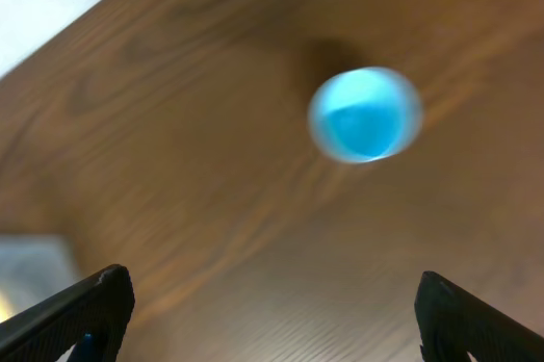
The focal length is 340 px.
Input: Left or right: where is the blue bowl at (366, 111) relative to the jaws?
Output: right
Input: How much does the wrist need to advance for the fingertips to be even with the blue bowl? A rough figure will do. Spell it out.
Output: twenty-seven centimetres
